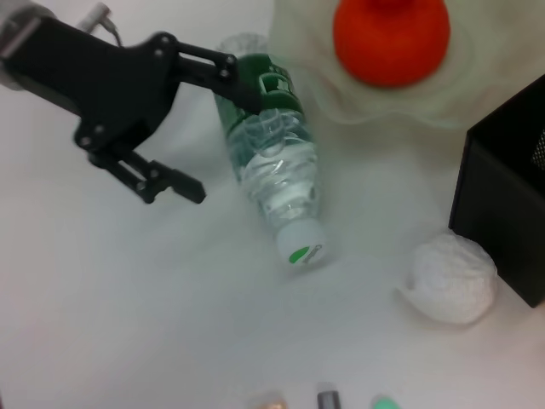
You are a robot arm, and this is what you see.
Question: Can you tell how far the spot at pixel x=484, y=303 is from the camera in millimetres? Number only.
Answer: 300

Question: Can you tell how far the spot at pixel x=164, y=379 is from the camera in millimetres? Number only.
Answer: 334

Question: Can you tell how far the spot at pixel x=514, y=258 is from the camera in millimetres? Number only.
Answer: 291

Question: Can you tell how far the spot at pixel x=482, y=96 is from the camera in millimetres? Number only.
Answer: 354

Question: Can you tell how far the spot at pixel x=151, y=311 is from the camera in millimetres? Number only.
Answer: 358

